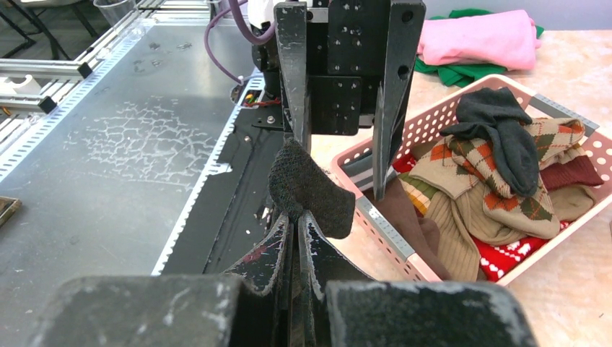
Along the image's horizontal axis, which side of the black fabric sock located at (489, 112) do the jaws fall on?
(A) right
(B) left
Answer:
B
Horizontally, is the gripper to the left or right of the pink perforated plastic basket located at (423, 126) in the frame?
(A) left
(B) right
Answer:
A
